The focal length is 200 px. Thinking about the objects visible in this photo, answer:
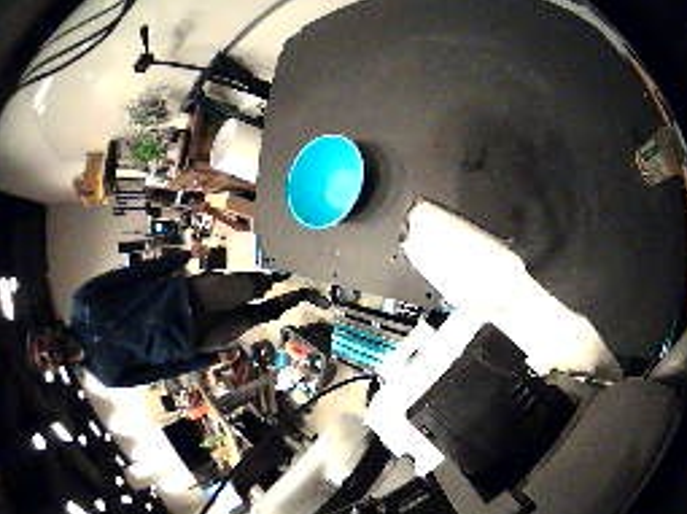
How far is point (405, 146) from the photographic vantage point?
343 mm

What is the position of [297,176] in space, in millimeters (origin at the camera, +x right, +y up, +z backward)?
(-93, 167, -404)

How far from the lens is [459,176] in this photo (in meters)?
0.296

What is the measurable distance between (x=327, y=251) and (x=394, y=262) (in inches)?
6.04

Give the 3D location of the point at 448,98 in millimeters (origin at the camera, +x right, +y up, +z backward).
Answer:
(187, 287, -289)

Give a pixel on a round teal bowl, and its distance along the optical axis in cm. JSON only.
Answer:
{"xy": [324, 181], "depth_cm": 43.5}

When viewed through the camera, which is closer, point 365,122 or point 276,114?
point 365,122

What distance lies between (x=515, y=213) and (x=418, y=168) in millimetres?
174

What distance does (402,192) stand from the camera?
0.352 m

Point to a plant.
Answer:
[152,143]

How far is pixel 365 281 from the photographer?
39.8 centimetres

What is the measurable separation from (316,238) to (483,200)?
0.337 metres

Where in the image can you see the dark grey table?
(488, 103)

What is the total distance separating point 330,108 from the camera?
17.08 inches

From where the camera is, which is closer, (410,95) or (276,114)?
(410,95)

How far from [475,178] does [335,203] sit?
0.875ft

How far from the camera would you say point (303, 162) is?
39.1 cm

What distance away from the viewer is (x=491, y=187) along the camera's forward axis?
0.269 m

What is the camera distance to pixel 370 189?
38.6 cm

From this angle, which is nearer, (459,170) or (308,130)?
(459,170)
